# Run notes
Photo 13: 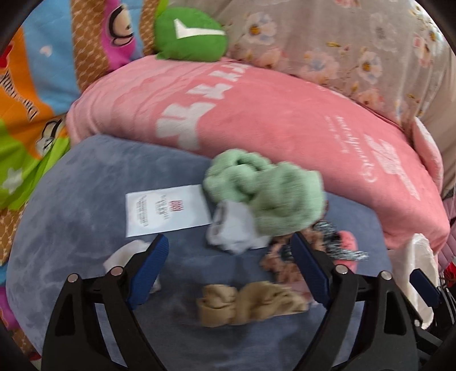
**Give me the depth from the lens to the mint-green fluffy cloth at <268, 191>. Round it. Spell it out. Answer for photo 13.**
Sixteen centimetres.

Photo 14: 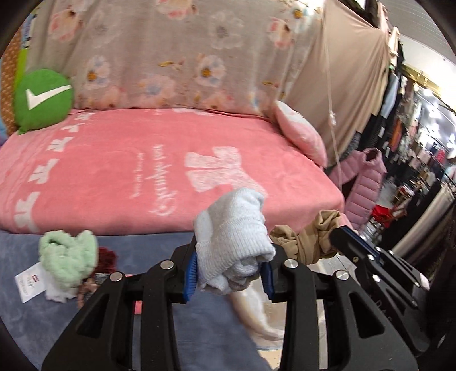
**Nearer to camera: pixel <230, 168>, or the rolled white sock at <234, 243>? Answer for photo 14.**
The rolled white sock at <234, 243>.

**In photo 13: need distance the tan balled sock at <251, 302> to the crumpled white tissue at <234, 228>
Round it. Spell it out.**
Eight centimetres.

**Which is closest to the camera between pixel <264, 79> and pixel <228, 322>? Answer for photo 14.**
Pixel <228, 322>.

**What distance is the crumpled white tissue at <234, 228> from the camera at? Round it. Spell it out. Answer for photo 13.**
Eighteen centimetres.

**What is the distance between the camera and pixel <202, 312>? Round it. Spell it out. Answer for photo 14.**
Twenty-six centimetres.

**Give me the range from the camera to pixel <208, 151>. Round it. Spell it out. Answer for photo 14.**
Sixty centimetres.

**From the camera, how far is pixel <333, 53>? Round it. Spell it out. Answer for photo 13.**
Fifty-three centimetres.

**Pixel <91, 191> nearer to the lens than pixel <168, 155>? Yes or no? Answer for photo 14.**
Yes.

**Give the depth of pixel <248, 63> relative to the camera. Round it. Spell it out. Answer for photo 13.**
Seventy-three centimetres.

